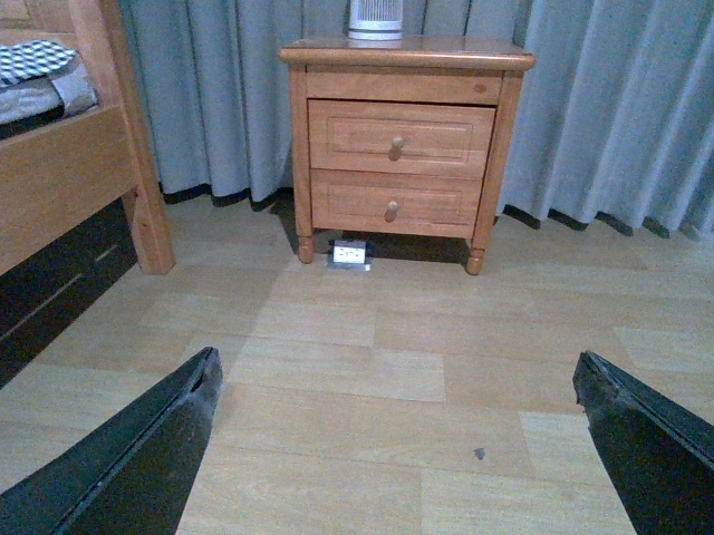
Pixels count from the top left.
Operator: Do you have the cloth in sight? Write 1 for yes and 0 for no.
Robot: 1
Operator: What distance separates the spot at pixel (540,215) from the camera, in centimetres?
Robot: 127.7 centimeters.
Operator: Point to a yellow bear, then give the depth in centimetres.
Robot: Not in the image.
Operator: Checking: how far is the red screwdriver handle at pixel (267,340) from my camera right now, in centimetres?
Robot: Not visible.
